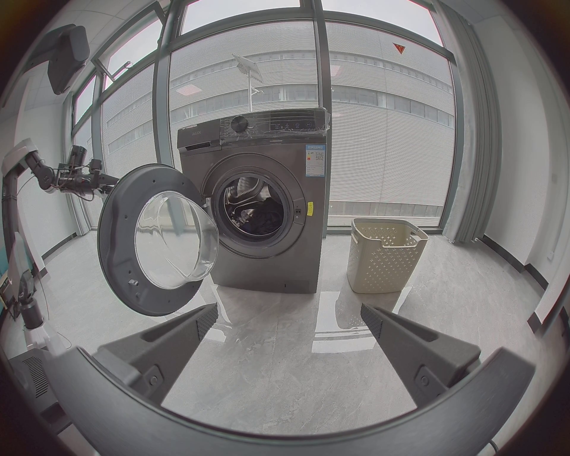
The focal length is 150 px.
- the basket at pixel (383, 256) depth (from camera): 0.63 m.
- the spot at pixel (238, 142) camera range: 0.49 m.
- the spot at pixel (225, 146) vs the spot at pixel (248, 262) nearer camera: The spot at pixel (225, 146).
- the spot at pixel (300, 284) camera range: 0.74 m.
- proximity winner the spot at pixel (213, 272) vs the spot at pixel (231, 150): The spot at pixel (231, 150).
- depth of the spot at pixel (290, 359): 0.47 m.
